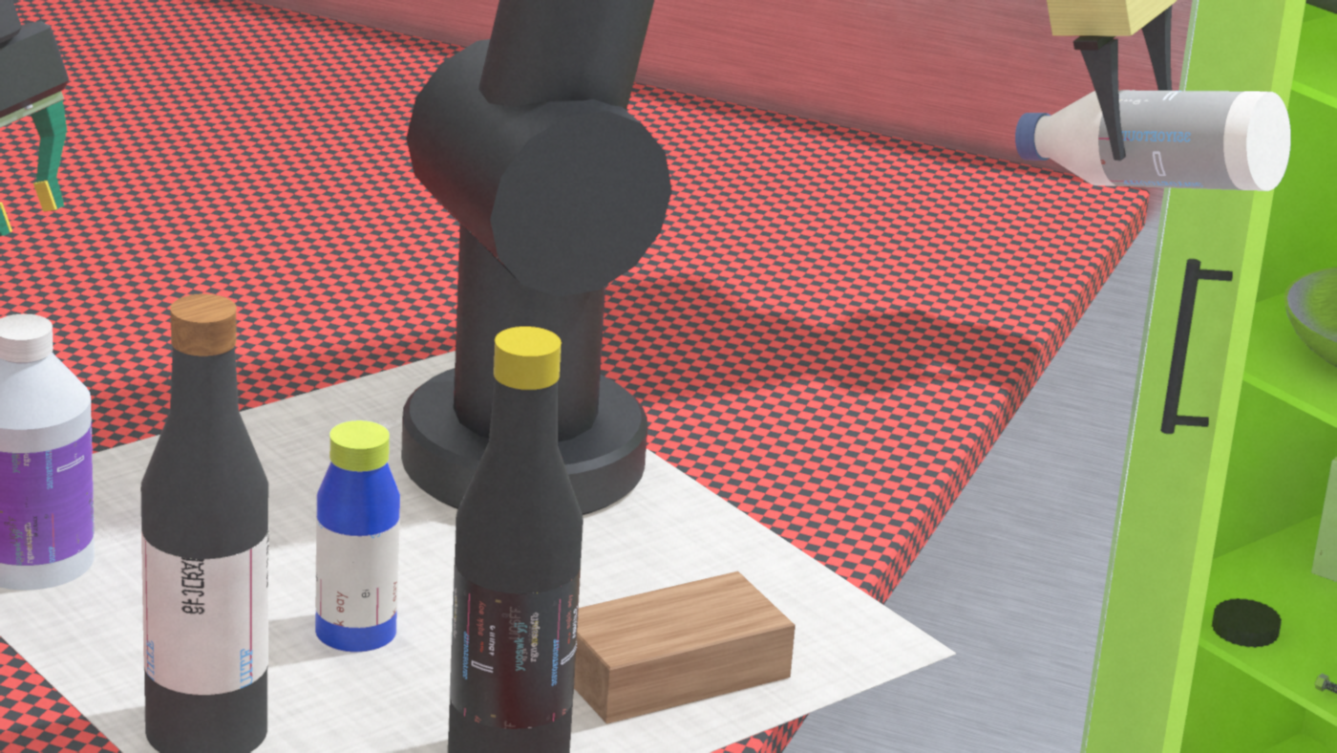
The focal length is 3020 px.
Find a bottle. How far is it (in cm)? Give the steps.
Pixel: (517, 568)
Opposite edges: (455, 538), (581, 543)
Apparent size = √((581 - 455)² + (543 - 538)²) = 126 px
Physical size ≈ 5.9 cm
Depth = focal length × physical size / apparent size = 3020 × 5.9 / 126 = 141.4 cm
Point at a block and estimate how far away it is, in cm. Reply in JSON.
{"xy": [679, 646], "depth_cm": 152.4}
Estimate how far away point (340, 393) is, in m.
1.818
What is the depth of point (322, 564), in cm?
154.8
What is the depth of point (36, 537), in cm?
158.3
